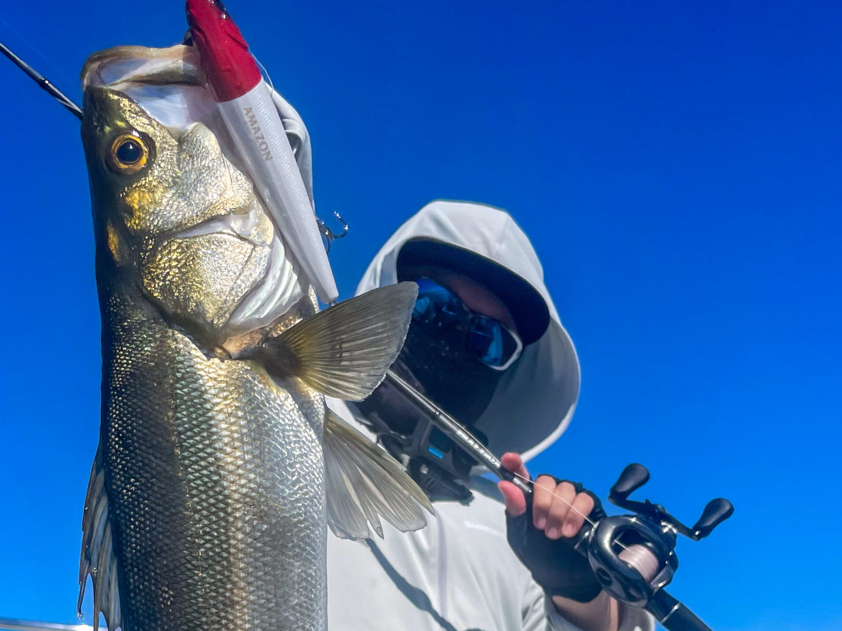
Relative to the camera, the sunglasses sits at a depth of 29.0in.
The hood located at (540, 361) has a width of 8.9in.
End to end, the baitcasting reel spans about 4.2in.
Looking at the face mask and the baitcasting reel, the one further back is the face mask.
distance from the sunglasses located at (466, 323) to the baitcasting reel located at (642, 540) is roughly 10.3in
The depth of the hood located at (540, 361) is 35.2in.
